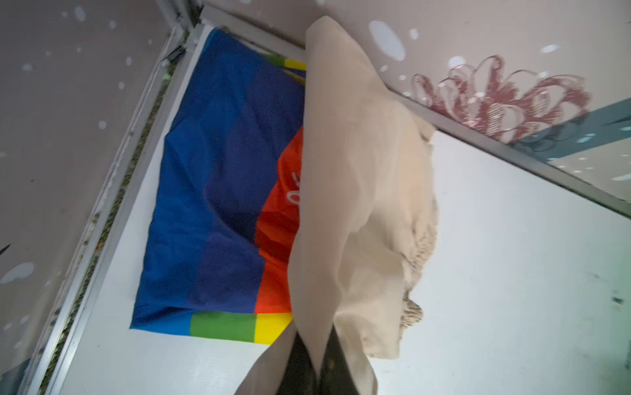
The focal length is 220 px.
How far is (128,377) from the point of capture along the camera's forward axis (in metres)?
0.248

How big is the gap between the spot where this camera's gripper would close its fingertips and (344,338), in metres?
0.064

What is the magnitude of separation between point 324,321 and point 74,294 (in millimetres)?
382

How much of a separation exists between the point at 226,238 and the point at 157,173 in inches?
4.54

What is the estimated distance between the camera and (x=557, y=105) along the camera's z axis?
0.967 ft

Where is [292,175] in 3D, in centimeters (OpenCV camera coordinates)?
(-2.4, -1.7, 23.7)

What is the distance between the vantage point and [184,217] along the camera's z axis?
0.239 m

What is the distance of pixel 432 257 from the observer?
1.073 ft

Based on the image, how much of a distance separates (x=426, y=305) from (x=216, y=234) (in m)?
0.301

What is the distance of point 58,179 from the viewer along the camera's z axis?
0.769 feet

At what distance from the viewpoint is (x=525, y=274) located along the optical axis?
14.01 inches

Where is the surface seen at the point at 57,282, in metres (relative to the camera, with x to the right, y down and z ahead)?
(-0.316, 0.103, 0.273)

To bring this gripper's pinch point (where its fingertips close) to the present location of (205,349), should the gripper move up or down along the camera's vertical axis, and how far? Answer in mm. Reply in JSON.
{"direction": "down", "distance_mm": 124}

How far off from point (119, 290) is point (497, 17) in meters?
0.486

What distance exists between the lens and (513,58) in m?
0.255

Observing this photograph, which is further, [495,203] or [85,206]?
[495,203]

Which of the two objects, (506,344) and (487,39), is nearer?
(487,39)

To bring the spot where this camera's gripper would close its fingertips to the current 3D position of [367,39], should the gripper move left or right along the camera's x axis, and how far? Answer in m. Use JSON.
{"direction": "right", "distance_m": 0.069}

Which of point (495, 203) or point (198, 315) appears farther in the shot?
point (495, 203)

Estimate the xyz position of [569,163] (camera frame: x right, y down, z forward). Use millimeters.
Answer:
(450, -48, 390)

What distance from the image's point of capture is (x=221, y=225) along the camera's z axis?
0.241 m

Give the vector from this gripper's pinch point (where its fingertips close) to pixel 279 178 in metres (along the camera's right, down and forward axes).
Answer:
(-0.037, -0.065, 0.146)

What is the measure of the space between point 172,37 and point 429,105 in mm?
402

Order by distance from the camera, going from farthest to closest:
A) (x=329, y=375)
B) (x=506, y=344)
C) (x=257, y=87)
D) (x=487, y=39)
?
1. (x=506, y=344)
2. (x=487, y=39)
3. (x=257, y=87)
4. (x=329, y=375)

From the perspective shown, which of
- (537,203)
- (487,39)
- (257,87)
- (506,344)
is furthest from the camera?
(537,203)

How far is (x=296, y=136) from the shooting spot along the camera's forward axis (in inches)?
8.82

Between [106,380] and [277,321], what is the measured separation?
0.643 feet
